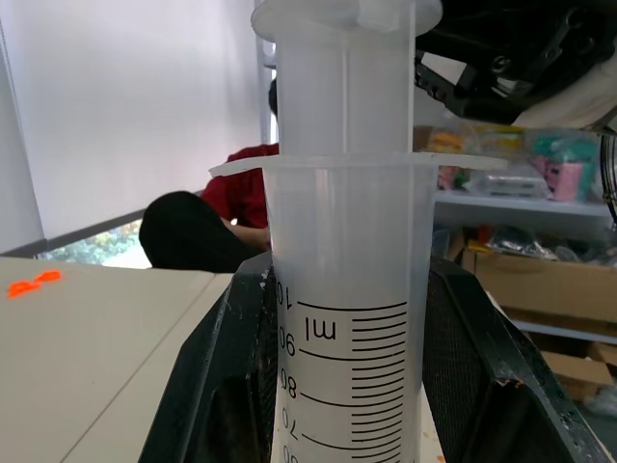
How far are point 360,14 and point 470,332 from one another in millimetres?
60

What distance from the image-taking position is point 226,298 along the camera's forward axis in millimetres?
76

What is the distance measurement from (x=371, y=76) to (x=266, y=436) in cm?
7.0

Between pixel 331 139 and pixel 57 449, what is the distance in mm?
321

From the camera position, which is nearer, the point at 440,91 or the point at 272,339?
the point at 272,339

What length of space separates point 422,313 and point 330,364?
2.3 cm

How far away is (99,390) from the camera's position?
326 mm

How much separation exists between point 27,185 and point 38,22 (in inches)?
13.74

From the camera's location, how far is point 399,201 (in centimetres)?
7.4

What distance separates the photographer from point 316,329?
3.08 inches

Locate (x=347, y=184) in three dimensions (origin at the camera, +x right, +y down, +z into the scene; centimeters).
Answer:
(0.8, -0.9, 7.2)

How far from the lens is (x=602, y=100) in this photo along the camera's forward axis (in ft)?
0.469

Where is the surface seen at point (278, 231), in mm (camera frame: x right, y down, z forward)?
(-6, 0, 82)

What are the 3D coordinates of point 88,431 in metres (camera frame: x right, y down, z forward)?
(-0.168, 0.152, 0.285)

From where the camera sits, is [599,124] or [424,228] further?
[599,124]

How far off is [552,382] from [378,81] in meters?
0.061

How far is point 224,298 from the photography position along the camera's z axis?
0.076 metres

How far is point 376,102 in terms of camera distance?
75 millimetres

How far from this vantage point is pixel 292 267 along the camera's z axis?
0.080m

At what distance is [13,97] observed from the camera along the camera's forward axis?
2.508 ft
